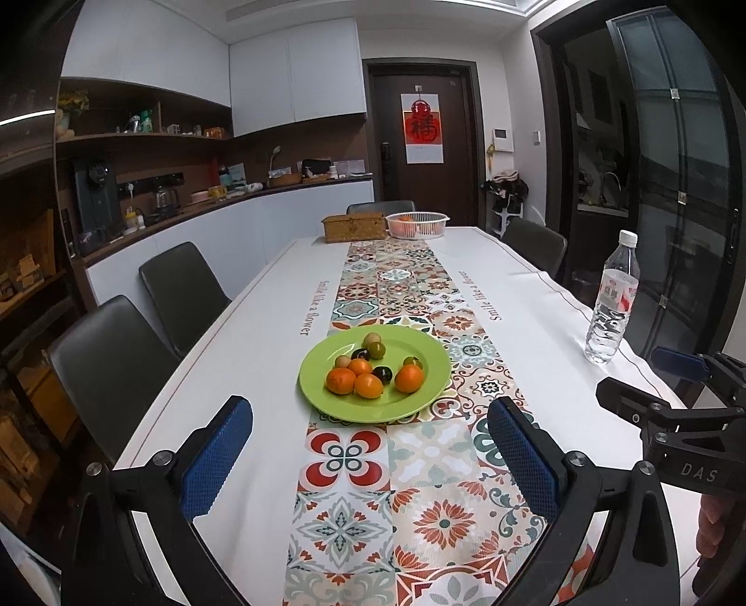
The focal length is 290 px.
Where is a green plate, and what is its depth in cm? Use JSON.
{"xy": [419, 340], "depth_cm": 46.2}
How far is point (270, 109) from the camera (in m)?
1.594
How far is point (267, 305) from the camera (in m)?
0.684
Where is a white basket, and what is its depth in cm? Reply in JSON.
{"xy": [417, 225], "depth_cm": 105.6}
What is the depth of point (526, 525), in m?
0.191
